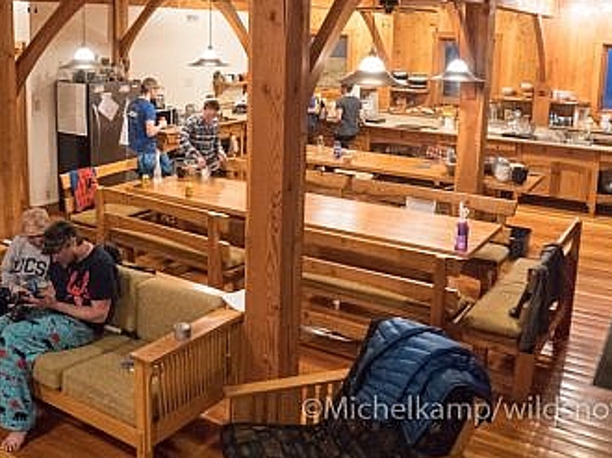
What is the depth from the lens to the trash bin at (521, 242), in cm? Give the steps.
Opposite edges: (517, 225), (517, 258)
Physical size across the line of sight: about 28.9 cm
Size in pixels = 258 - 225 = 33 px
Focal length: about 690 px
Depth = focal length * physical size / size in pixels = 690 * 28.9 / 33 = 604.3 cm
